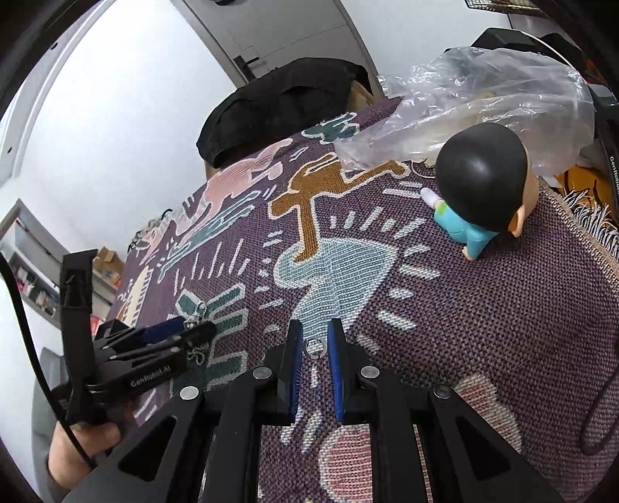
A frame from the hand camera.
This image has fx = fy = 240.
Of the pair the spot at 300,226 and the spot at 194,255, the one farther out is the spot at 194,255.
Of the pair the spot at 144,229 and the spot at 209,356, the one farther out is the spot at 144,229.
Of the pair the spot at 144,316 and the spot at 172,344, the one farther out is the spot at 144,316.
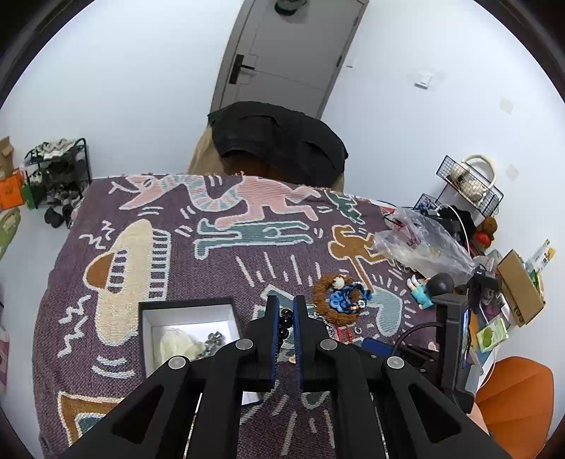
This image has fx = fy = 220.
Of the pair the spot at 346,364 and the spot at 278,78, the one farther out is the spot at 278,78.
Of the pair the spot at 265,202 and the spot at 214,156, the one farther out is the spot at 214,156.
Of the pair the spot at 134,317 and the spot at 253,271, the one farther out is the spot at 253,271.
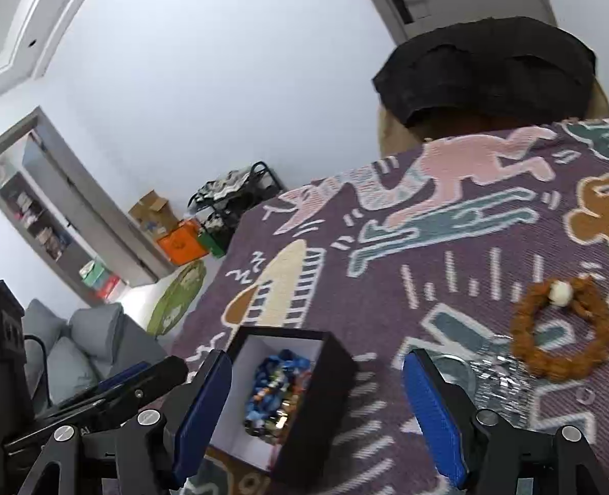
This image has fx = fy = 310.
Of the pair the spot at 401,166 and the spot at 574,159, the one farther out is the spot at 401,166.
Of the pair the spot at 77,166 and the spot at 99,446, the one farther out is the spot at 77,166.
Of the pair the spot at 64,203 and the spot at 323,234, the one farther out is the spot at 64,203.
